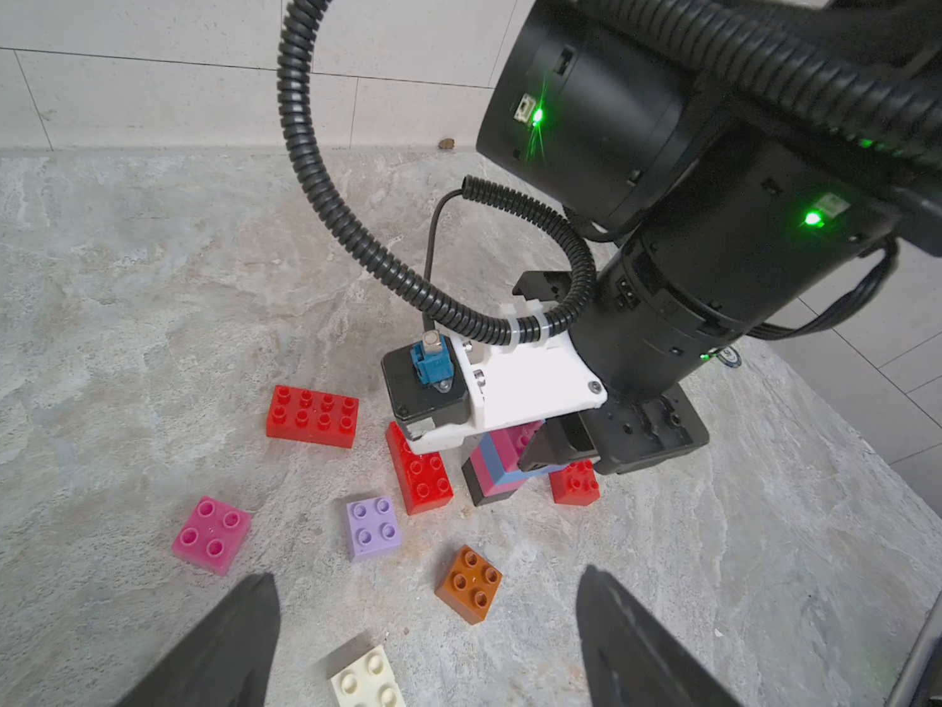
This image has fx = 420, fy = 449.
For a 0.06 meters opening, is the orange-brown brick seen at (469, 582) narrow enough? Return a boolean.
True

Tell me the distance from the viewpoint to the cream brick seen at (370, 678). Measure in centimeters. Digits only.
22.8

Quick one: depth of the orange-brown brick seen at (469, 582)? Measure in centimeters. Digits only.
27.0

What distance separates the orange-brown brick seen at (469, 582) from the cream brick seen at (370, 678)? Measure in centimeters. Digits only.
7.5

